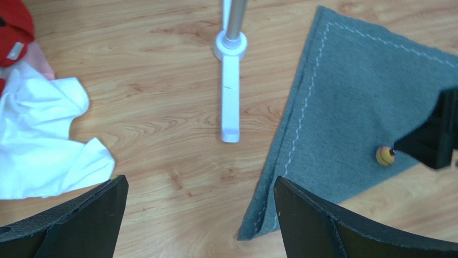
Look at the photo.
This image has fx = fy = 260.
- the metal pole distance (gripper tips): 36.2 cm
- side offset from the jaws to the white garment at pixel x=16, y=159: left 28.9 cm
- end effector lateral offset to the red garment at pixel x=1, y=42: left 29.3 cm
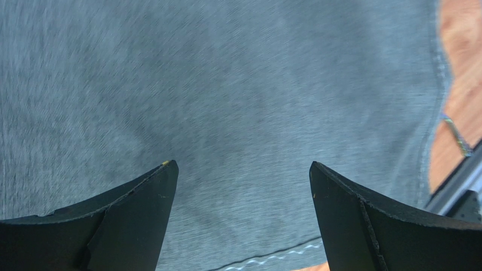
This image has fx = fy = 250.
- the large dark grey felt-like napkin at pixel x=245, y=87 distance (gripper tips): 8.2 cm
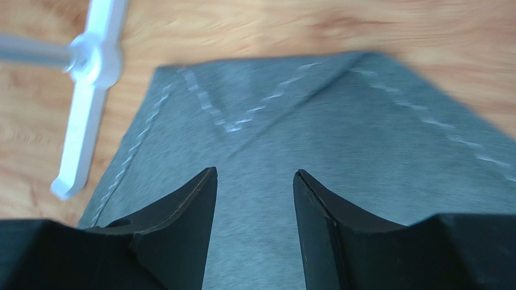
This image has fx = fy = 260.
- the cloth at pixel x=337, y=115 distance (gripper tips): 11.0 cm
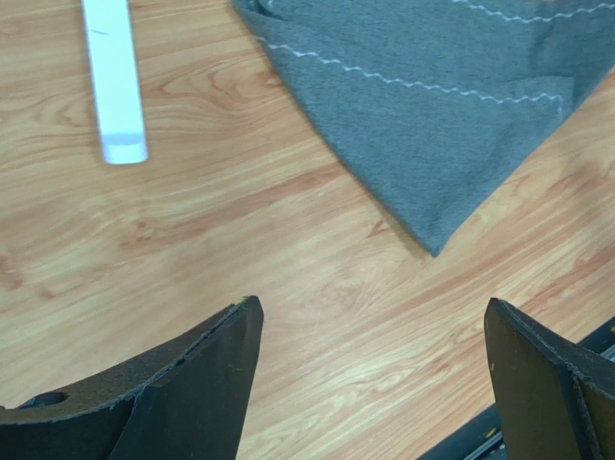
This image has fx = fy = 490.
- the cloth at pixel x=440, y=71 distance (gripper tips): 39.8 cm
